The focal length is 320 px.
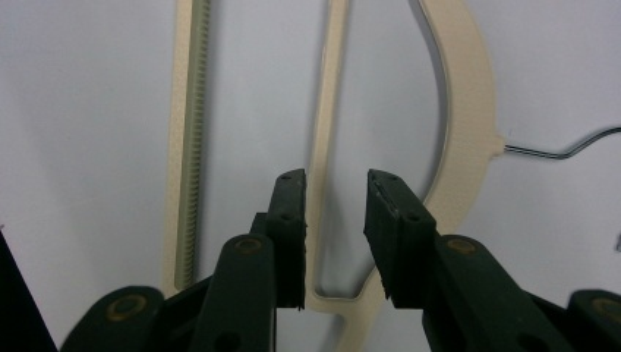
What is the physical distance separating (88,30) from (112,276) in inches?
3.92

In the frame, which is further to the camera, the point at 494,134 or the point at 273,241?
the point at 494,134

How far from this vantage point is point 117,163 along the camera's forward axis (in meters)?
0.128

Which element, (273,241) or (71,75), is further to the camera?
(71,75)

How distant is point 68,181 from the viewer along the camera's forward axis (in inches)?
5.07

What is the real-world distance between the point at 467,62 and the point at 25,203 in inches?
7.32

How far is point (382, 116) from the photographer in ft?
0.409

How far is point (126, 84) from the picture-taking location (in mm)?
124

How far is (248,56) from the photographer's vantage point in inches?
4.81

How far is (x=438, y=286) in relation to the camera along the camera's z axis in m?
0.065

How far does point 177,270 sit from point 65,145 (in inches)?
2.67

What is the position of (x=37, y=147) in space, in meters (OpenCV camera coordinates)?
(-0.110, -0.012, 0.127)

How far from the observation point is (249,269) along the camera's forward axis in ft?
0.204

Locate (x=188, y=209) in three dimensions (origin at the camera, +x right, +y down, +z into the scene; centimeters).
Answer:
(-4.9, 1.3, 12.9)

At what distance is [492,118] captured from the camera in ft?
0.404

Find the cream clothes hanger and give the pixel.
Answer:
[469, 110]

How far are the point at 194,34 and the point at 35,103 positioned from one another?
0.070m
